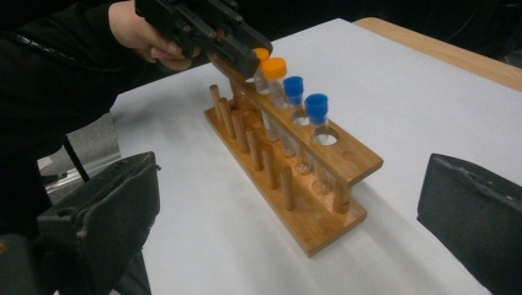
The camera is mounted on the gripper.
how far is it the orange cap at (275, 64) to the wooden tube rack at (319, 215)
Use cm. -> 14.1 cm
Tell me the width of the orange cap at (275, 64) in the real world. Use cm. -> 2.1 cm
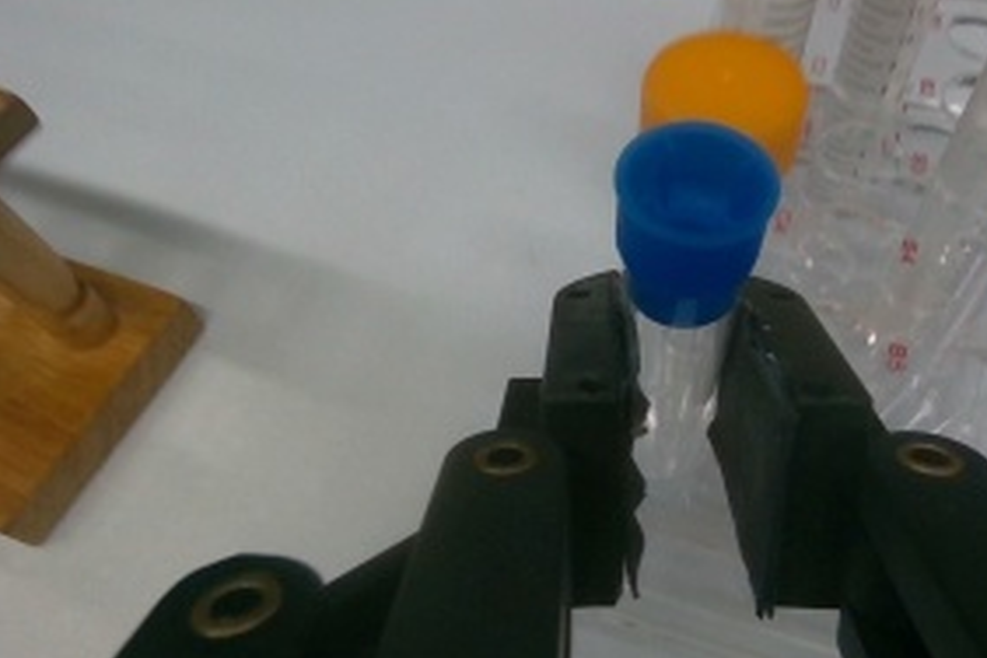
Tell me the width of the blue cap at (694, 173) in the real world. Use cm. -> 1.2 cm
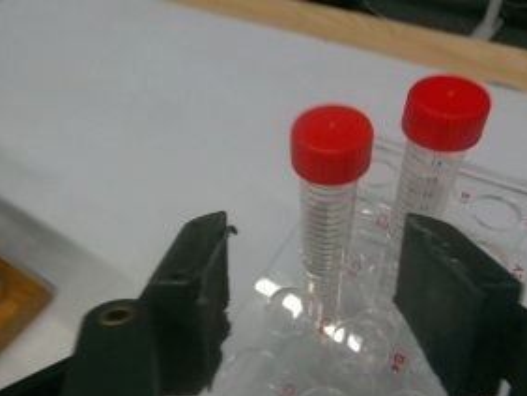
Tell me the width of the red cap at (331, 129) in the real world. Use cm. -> 1.9 cm
